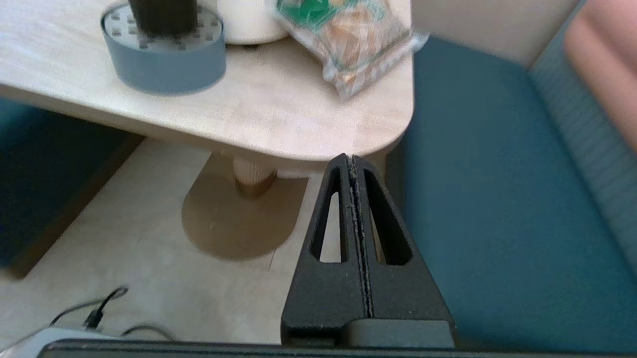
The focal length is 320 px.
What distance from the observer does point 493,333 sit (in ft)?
1.86

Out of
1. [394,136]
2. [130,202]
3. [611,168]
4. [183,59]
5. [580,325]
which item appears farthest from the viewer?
[130,202]

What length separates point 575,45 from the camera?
988 mm

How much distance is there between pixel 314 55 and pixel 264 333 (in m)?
0.72

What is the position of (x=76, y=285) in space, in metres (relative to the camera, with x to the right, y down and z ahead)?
(-0.653, 0.275, 0.842)

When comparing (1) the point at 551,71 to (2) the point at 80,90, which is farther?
(1) the point at 551,71

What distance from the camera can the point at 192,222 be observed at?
1.00 meters

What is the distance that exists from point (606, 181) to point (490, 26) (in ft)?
2.28

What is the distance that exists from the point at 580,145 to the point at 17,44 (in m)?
1.25

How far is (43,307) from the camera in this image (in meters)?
0.80

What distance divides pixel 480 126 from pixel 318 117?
0.74m

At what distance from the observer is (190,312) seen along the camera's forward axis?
0.85 meters

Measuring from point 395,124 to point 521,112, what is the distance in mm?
856

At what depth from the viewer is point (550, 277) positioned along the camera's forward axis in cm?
64.5

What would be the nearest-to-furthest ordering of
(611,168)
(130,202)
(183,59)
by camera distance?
(183,59) → (611,168) → (130,202)

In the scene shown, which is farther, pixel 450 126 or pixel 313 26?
pixel 450 126

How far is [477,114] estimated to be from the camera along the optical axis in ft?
3.15

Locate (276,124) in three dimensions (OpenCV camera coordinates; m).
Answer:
(-0.047, -0.061, 0.338)

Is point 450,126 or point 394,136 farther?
point 450,126

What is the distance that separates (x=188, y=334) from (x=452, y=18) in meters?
1.37

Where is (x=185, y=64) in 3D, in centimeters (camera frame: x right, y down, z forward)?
(-13.8, -11.9, 32.2)

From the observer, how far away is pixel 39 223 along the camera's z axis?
800mm

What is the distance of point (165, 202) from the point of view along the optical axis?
1.04m
